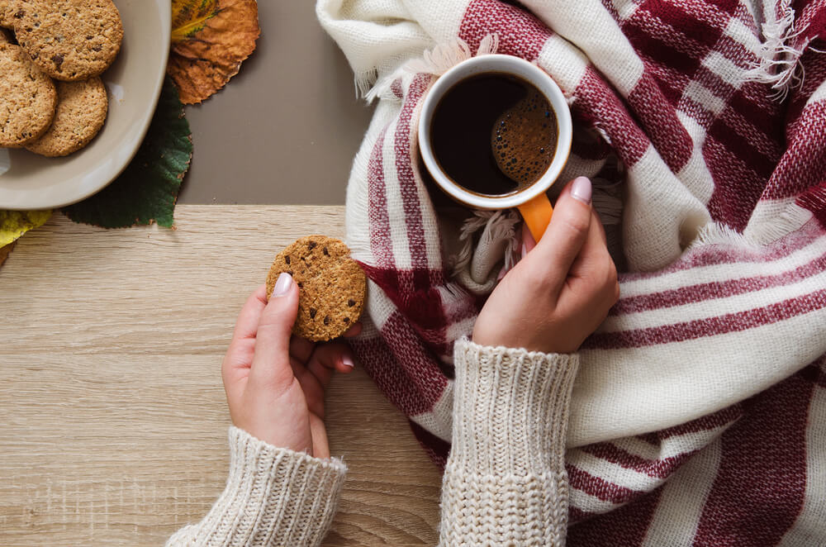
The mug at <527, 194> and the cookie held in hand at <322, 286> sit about 5.2 inches from each other.
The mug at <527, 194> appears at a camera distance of 14.7 inches.
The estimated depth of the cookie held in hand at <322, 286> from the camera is 16.7 inches.
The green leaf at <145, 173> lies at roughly 18.3 inches from the camera.
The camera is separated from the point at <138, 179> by 18.3 inches.
